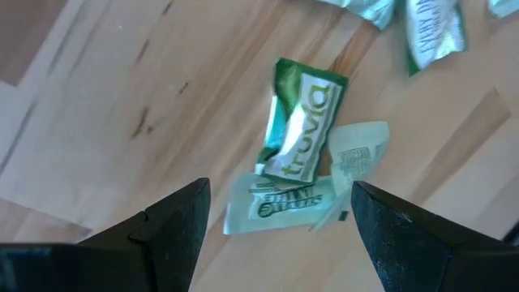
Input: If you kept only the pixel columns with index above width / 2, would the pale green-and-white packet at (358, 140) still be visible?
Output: yes
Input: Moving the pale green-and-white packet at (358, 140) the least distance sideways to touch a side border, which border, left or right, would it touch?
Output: right
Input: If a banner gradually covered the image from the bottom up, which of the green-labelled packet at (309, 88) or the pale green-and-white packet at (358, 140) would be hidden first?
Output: the pale green-and-white packet
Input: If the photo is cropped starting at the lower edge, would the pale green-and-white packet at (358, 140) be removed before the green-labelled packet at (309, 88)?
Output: yes
